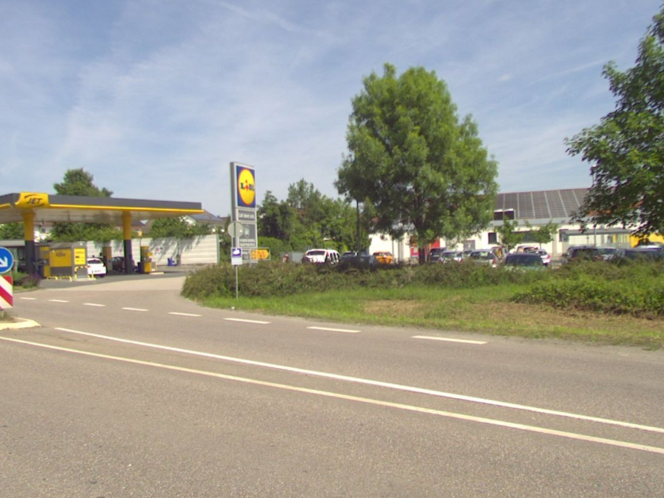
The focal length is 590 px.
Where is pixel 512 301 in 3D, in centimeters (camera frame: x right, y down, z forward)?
(488, 137, 1624)

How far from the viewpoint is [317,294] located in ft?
67.3

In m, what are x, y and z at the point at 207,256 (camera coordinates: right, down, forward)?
(-13.86, 0.87, 65.22)

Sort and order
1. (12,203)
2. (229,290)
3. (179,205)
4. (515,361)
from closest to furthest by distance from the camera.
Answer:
(515,361)
(229,290)
(12,203)
(179,205)

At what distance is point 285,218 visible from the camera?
256 feet

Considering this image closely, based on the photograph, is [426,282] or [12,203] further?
[12,203]

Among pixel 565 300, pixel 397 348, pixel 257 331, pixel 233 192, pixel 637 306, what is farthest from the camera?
pixel 233 192

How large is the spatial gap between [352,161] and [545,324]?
11.2 m

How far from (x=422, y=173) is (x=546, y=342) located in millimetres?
9575

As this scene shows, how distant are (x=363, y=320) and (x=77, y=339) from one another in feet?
21.6

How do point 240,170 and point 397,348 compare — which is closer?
point 397,348

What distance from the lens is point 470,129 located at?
22697 millimetres

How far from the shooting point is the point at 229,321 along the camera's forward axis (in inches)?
611

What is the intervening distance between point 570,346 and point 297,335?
514 centimetres

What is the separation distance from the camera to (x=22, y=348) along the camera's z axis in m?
10.5

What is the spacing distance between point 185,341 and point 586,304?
987cm

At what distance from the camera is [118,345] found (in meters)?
10.9

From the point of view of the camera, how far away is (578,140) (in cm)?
2163

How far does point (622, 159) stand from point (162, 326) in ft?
50.7

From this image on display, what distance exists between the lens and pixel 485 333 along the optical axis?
12.0m

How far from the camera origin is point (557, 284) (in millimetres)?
15730

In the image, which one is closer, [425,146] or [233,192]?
[425,146]

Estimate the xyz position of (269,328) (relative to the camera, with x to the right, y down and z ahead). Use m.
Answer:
(-1.46, 1.81, 13.74)
